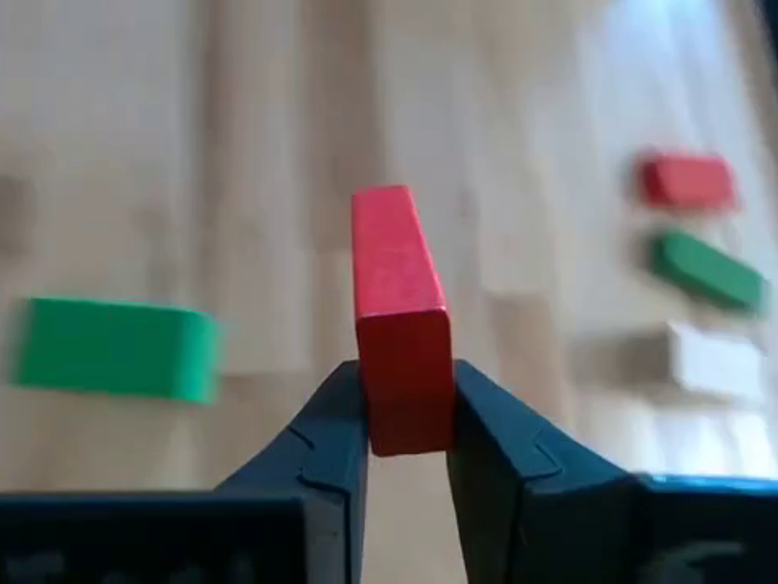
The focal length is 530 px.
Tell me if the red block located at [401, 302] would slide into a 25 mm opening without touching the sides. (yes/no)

Yes

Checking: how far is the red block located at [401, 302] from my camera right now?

About 84 mm

